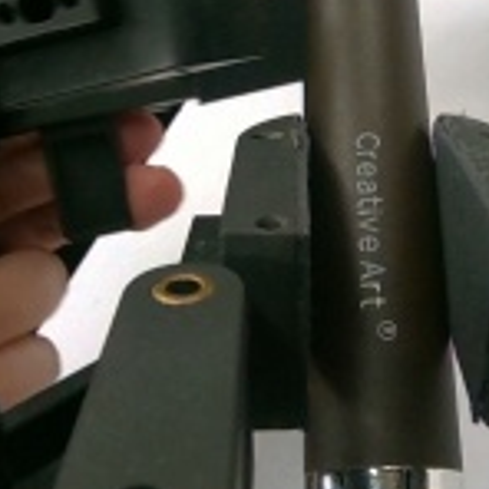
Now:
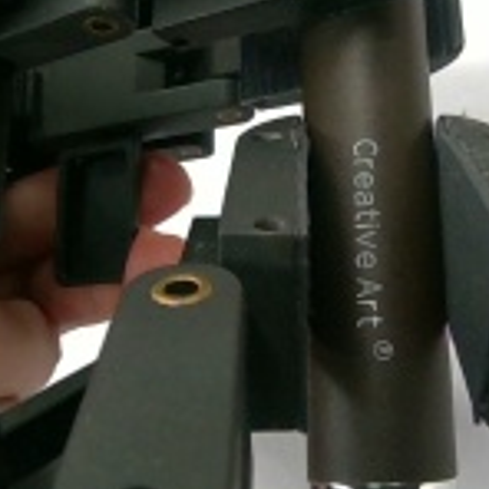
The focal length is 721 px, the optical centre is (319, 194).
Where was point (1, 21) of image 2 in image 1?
moved
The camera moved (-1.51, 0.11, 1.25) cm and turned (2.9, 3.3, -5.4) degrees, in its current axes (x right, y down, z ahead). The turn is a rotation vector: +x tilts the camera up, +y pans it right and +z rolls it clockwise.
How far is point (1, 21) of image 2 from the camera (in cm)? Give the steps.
In image 1: it moved, so can't triangulate
Estimated depth ≈ 10.5 cm
